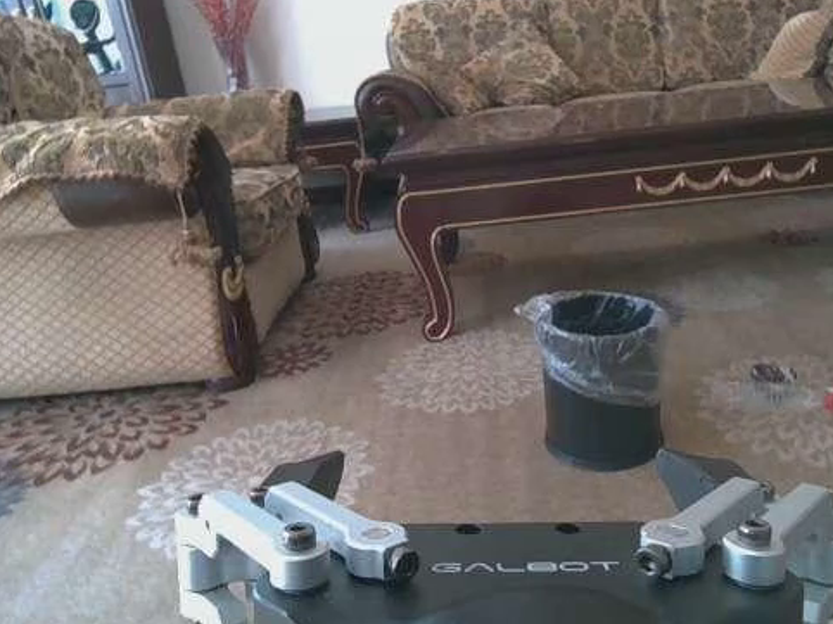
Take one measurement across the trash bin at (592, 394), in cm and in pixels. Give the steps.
Real size ≈ 33.9 cm
Endpoints: (592, 292), (592, 469)
Size in pixels = 469 - 292 = 177 px
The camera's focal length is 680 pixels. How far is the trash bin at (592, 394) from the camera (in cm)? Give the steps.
Distance = focal length * real size / size in pixels = 680 * 33.9 / 177 = 130.2 cm
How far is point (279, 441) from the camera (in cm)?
144.7
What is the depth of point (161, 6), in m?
3.395
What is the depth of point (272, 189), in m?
1.877
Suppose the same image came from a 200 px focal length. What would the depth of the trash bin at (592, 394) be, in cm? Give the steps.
Distance = focal length * real size / size in pixels = 200 * 33.9 / 177 = 38.3 cm
